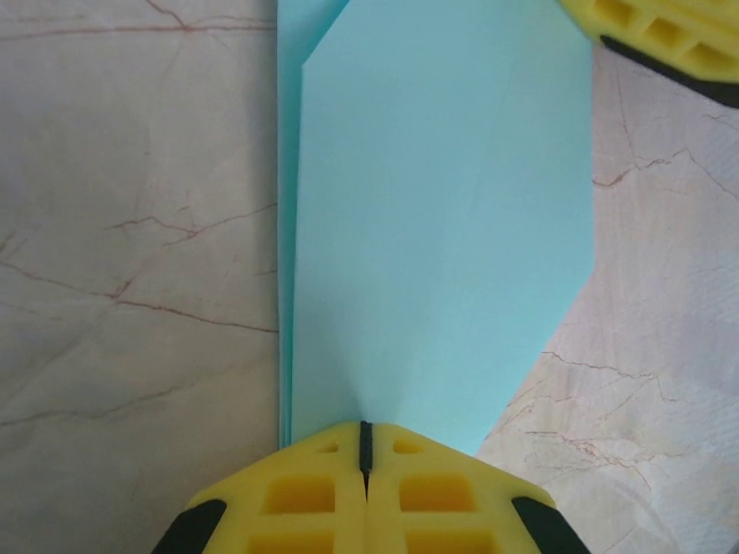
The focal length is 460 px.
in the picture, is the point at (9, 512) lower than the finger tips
yes

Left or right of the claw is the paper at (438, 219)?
right

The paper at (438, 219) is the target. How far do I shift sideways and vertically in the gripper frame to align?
1.6cm right, 3.9cm up

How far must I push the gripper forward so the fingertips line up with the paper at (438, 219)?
3.0cm

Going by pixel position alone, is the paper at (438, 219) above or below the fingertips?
above

